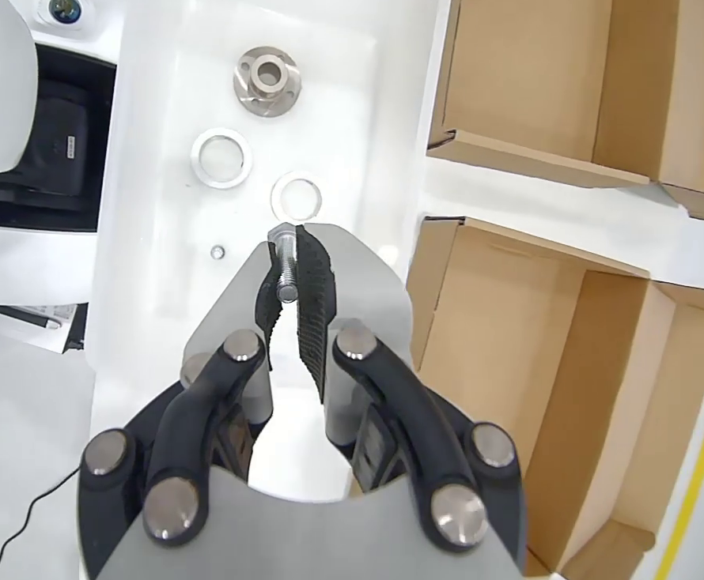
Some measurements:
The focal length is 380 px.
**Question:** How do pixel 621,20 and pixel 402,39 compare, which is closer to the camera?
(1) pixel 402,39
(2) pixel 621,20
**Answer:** 1

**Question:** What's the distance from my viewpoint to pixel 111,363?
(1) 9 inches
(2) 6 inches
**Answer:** 1

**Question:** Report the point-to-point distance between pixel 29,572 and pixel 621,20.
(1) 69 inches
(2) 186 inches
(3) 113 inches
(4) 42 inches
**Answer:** 1

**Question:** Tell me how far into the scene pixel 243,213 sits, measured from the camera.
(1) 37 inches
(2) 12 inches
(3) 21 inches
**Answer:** 2

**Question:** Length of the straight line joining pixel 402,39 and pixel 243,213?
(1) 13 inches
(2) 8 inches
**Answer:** 2

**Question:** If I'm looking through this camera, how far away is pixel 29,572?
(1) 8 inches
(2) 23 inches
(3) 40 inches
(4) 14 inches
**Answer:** 3

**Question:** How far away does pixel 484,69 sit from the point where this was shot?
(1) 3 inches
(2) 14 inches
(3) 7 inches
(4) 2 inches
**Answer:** 2

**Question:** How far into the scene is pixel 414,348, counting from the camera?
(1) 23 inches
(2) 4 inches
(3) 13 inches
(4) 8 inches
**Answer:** 3

